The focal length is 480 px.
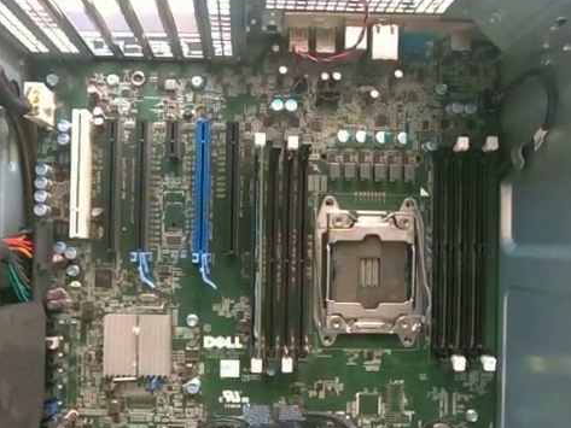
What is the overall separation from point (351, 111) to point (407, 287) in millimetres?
129

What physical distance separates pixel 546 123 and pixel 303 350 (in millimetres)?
208

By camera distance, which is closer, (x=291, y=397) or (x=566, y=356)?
(x=566, y=356)

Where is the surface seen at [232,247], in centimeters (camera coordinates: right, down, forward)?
(-3.7, 2.3, 32.4)

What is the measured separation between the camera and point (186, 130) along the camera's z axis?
13.06 inches

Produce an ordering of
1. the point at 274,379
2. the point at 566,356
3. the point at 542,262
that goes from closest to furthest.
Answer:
the point at 566,356
the point at 542,262
the point at 274,379

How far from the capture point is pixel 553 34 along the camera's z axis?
278 millimetres

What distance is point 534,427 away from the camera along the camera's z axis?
0.30 metres

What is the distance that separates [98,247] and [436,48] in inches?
10.84

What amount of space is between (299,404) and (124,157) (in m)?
0.21

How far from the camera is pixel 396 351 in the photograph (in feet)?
1.09

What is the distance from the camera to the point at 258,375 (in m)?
0.32

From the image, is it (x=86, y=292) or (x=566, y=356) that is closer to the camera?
(x=566, y=356)

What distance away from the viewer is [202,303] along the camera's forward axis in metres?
0.32

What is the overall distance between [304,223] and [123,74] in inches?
6.47

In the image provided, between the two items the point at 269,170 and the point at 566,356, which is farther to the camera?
the point at 269,170

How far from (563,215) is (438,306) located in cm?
9.7

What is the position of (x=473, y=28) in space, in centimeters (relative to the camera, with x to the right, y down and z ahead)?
(12.5, -12.4, 33.3)

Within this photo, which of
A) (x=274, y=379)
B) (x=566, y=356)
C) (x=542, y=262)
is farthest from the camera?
(x=274, y=379)

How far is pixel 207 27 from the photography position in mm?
282

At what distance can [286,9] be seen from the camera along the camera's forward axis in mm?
308

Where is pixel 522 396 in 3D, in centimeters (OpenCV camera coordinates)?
(15.3, 11.8, 31.1)

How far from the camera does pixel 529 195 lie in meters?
0.32
